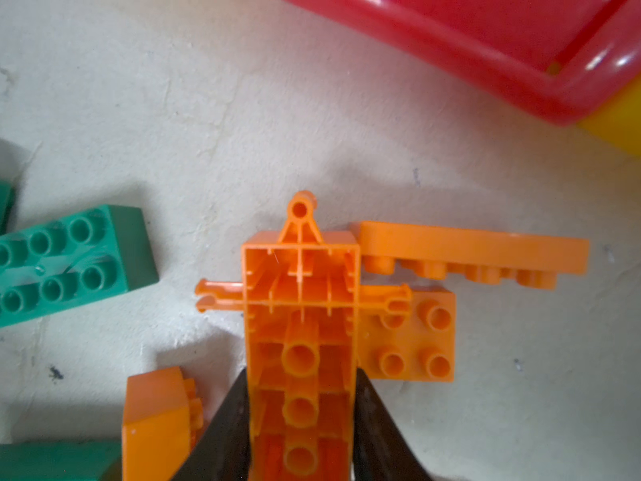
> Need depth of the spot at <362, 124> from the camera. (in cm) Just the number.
11.0
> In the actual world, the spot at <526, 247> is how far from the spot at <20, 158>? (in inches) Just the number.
7.8
